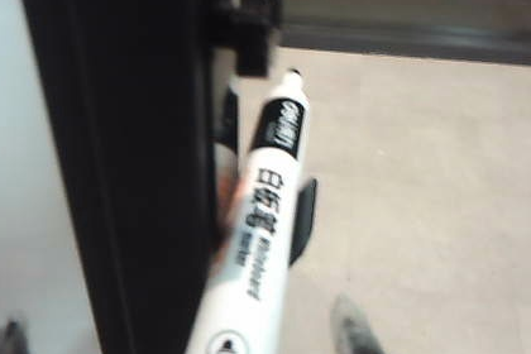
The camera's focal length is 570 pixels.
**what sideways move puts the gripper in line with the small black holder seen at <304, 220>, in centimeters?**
Roughly 2.4 cm right for the small black holder seen at <304, 220>.

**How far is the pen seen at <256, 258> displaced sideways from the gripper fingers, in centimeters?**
Just about 1.2 cm right.

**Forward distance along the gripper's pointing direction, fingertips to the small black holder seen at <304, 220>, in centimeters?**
Roughly 3.9 cm ahead of the tips.

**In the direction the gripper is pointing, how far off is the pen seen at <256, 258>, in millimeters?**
About 16 mm, forward only.

